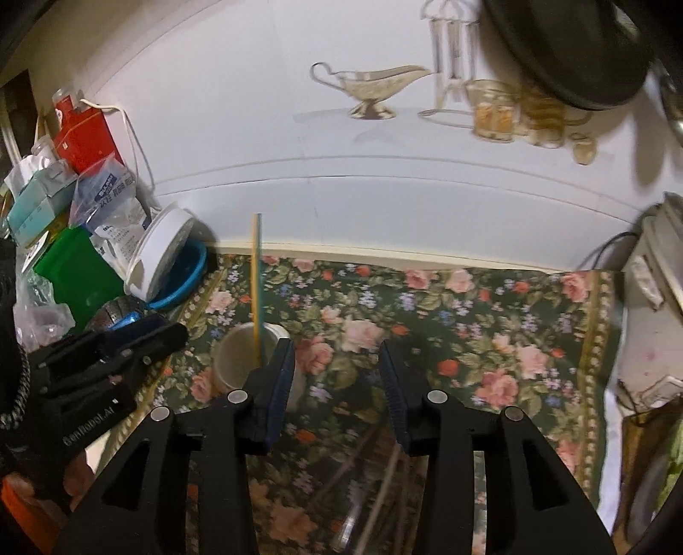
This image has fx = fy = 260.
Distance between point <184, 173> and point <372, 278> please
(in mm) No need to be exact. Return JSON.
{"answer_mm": 387}
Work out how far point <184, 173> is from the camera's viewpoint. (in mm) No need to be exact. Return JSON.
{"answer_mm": 396}
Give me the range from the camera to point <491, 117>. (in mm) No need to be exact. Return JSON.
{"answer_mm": 217}
